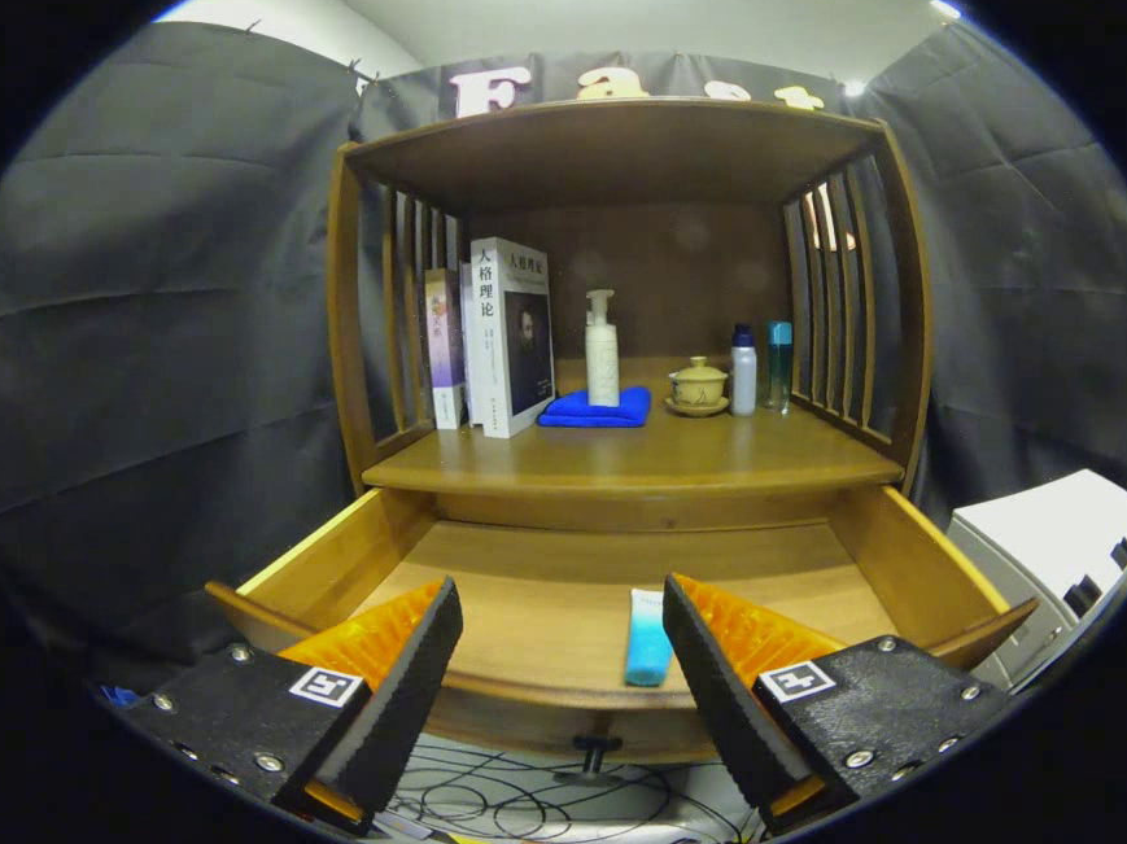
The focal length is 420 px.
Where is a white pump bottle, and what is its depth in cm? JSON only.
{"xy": [599, 333], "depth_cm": 56.2}
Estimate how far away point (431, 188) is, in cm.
47.1
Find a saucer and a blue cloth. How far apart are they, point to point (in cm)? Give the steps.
Saucer: at (680, 409), depth: about 54.8 cm
Blue cloth: at (571, 411), depth: about 54.6 cm
Gap in the image plane: about 14.5 cm
Depth gap = 54.8 - 54.6 = 0.2 cm
Total distance = sqrt(gap in the image plane^2 + depth gap^2) = sqrt(14.5^2 + 0.2^2) = 14.5 cm
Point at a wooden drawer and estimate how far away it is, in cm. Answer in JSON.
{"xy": [859, 571], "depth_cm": 31.0}
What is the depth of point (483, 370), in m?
0.497
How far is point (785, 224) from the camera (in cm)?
53.8
